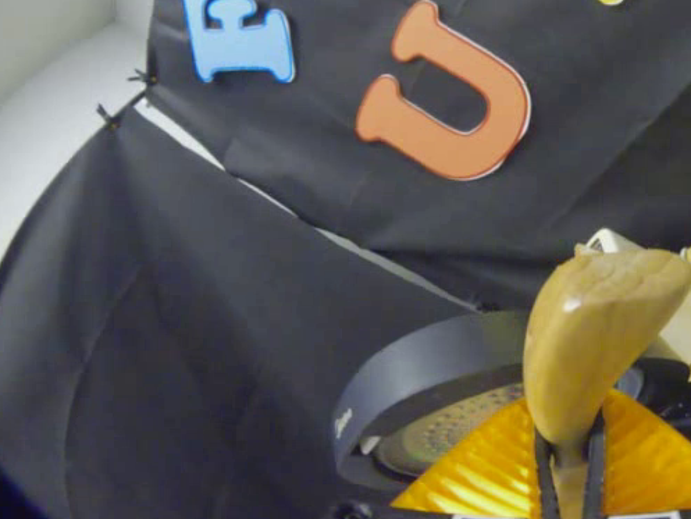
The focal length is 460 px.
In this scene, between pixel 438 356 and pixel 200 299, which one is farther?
pixel 200 299

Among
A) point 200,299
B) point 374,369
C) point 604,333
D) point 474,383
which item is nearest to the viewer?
point 604,333

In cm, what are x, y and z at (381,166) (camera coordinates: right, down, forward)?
(6.6, -20.4, 86.5)

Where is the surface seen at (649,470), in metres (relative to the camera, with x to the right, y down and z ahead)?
(0.063, 0.061, 0.077)

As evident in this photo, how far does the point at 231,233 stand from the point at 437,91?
0.552 m

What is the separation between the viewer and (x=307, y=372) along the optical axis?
3.411ft

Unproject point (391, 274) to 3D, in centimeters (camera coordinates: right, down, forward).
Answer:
(9.3, 3.4, 90.5)

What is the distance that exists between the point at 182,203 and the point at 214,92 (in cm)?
28.7

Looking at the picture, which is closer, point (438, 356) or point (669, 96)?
point (438, 356)

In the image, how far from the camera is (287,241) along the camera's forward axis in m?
0.931

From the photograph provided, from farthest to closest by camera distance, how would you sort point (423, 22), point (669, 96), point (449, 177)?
1. point (449, 177)
2. point (423, 22)
3. point (669, 96)

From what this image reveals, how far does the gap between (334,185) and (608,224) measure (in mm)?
563

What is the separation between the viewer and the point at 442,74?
683 mm

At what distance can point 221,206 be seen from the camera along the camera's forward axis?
952 mm

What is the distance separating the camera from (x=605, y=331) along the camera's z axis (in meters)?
0.080

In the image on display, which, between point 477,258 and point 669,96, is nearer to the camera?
point 669,96

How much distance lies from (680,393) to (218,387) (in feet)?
2.889

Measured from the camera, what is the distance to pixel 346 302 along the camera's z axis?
37.54 inches

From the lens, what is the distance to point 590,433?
101 mm

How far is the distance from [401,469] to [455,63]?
661 millimetres

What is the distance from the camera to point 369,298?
3.058 feet

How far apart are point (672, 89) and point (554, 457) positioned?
0.646 m

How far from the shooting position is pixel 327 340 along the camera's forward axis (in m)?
1.020
